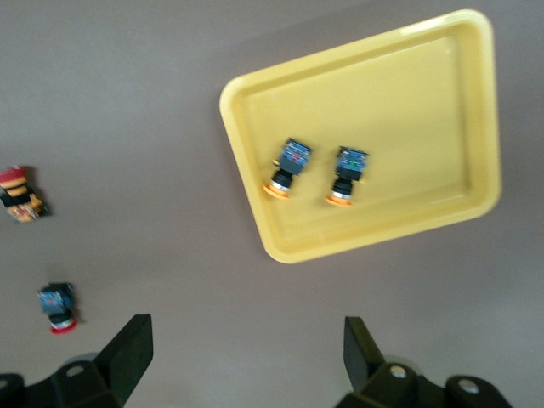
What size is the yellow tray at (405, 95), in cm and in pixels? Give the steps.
Actual size ≈ 33.2 cm
Opposite edges: (243, 180), (495, 105)
Size in pixels = √((495 − 243)² + (180 − 105)²) = 263 px
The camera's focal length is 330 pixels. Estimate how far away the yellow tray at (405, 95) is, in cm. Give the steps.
Depth = focal length × actual size ÷ size in pixels = 330 × 33.2 ÷ 263 = 41.7 cm
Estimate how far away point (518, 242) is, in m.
0.495
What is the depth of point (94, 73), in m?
0.424
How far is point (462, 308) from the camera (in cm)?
53.4
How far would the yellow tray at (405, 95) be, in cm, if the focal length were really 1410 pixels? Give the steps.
Depth = focal length × actual size ÷ size in pixels = 1410 × 33.2 ÷ 263 = 178.0 cm
